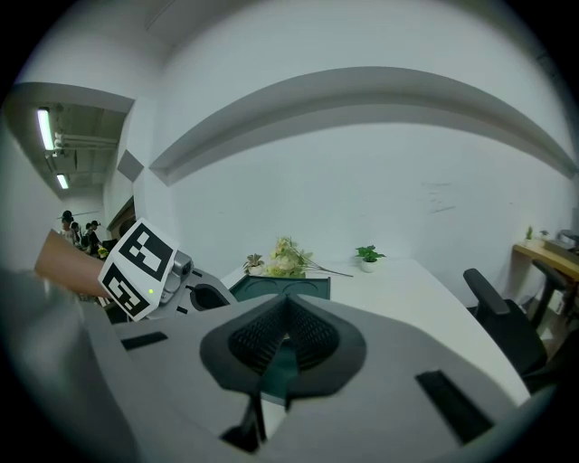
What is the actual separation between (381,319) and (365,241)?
50.8 centimetres

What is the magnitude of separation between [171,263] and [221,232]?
0.648 metres

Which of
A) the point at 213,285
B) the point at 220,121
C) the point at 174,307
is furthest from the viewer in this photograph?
the point at 220,121

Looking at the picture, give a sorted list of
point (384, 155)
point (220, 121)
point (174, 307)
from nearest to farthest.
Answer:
point (174, 307) < point (384, 155) < point (220, 121)

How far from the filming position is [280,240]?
0.563 m

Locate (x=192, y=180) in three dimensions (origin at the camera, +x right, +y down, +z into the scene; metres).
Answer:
(-0.621, -0.300, 0.726)

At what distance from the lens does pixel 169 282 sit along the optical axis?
0.120 meters

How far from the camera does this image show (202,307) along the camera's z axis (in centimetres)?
14.6

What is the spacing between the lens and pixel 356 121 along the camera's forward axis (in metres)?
0.425

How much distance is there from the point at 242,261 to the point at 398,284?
2.304ft

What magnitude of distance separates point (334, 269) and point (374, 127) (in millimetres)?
577

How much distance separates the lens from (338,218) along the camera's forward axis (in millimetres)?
523

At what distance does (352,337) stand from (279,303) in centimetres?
5.6

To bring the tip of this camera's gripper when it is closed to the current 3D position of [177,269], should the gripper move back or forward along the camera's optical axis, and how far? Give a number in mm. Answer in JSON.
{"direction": "forward", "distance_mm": 27}

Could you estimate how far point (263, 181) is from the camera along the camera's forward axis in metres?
0.588

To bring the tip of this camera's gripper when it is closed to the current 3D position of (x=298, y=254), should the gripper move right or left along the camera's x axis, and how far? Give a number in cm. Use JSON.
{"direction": "right", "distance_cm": 3.3}

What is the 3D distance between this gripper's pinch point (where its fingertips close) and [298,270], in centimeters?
39.1

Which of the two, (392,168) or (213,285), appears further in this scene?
(392,168)

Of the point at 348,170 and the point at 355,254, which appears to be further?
the point at 355,254

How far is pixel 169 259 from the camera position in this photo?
12.5cm

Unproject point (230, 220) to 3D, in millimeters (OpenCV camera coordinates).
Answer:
(-320, -42, 683)

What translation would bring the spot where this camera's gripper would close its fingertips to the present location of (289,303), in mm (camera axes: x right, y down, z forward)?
(5, 4, -10)

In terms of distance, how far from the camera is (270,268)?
0.492m

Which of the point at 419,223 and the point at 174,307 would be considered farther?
the point at 419,223

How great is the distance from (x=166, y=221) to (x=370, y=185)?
4.185 ft

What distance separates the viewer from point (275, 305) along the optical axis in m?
0.089

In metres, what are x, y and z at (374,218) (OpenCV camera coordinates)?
(0.323, -0.038, 0.481)
